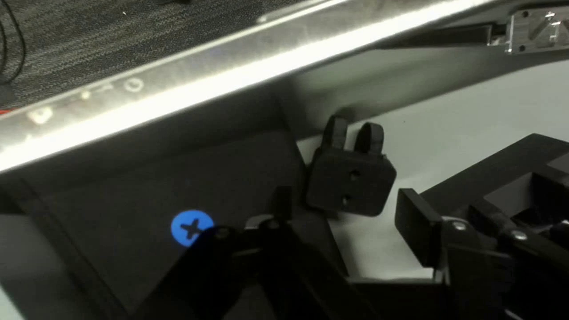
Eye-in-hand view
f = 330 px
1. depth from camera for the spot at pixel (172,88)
10.4 cm
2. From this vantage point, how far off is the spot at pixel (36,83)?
88.8 cm
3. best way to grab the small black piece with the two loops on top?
Close the jaws on opposite sides of its solid blocky body rather than pulling on the thin loops.
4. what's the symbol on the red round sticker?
The round sticker is actually blue, and it has a dark cross-shaped symbol on it.
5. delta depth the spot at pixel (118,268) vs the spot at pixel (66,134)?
5.5 cm
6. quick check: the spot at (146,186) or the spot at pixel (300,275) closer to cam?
the spot at pixel (300,275)
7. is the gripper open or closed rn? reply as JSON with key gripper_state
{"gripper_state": "open"}
